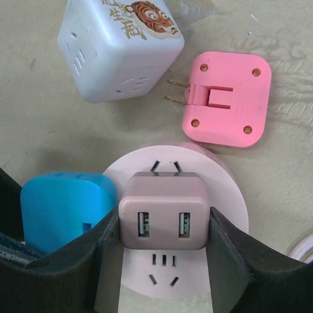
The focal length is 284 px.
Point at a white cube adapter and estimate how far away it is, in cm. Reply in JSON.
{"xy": [117, 46], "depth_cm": 14.9}
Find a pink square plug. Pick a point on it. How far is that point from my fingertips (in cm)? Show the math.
Where the fingertips would meet: pixel (165, 210), depth: about 14.8 cm
Pink square plug: pixel (227, 97), depth: about 19.3 cm
Ahead = object depth - fingertip depth = 19.3 - 14.8 = 4.5 cm
Right of the fingertips: about 4.1 cm
Down from the fingertips: about -6.9 cm
Total distance = sqrt(ahead^2 + right^2 + down^2) = sqrt(4.5^2 + 4.1^2 + (-6.9)^2) = 9.2 cm
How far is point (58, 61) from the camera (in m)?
0.238
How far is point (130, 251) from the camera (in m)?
0.169
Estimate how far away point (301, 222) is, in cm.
19.4
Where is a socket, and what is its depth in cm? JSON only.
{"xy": [224, 189], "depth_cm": 16.4}
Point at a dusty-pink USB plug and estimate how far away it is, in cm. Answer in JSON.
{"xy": [163, 212], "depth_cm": 12.2}
